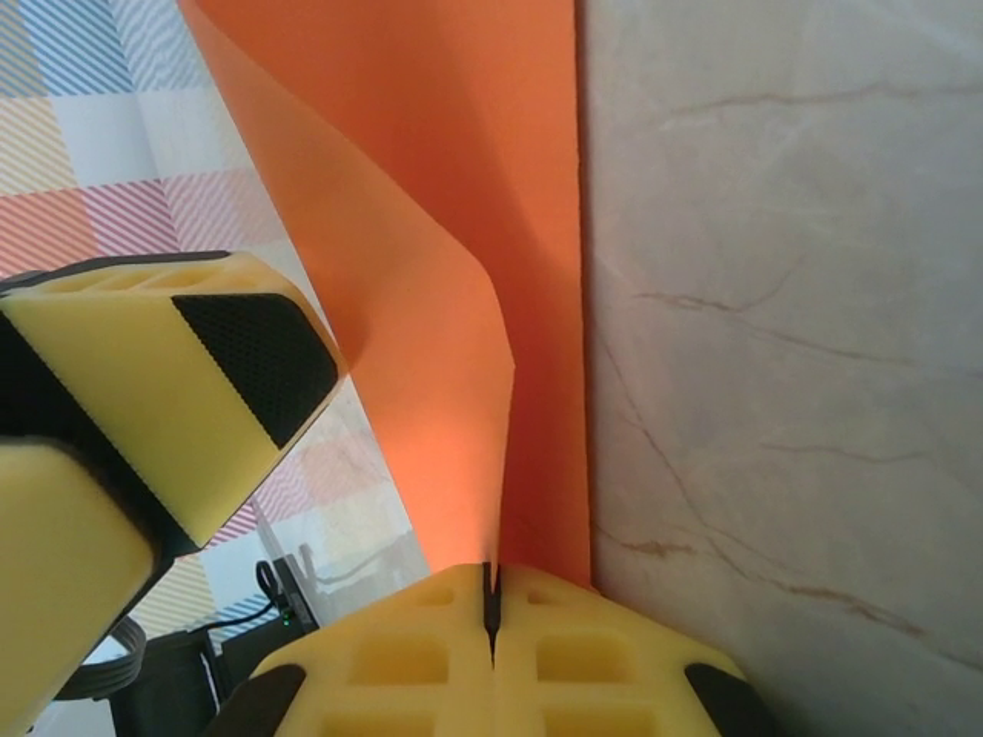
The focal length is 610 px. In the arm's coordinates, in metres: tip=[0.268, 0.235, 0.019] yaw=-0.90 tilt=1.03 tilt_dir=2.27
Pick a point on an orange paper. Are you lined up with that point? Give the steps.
Orange paper: at (452, 91)
Spot straight below the gripper: (549, 571)
Offset right in the image ≈ -0.014 m
Offset up in the image ≈ 0.071 m
Image right, in the arm's axes = (cos(yaw), sin(yaw)) = (cos(-0.90), sin(-0.90)) = (0.622, -0.783)
Image up, in the arm's axes = (-sin(yaw), cos(yaw)) = (0.783, 0.622)
Move = offset right × image right + offset up × image up = -0.014 × (0.622, -0.783) + 0.071 × (0.783, 0.622) = (0.047, 0.055) m
New position = tip + move = (0.268, 0.235) + (0.047, 0.055) = (0.315, 0.290) m
Distance to move = √(0.047² + 0.055²) = 0.072 m
Lined up (within 0.02 m)? 0.072 ≥ 0.02, so no
